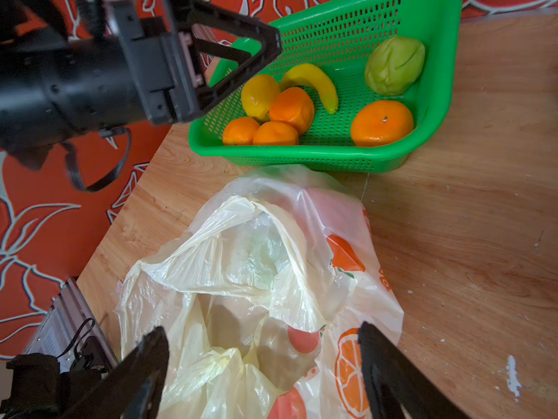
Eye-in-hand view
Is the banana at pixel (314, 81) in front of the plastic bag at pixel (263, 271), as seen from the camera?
No.
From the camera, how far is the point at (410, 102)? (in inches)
13.7 in.
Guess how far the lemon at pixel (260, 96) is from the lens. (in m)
0.407 m.
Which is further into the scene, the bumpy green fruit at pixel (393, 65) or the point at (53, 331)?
The point at (53, 331).
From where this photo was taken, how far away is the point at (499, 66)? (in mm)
323 mm.
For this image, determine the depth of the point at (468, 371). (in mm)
232 mm.
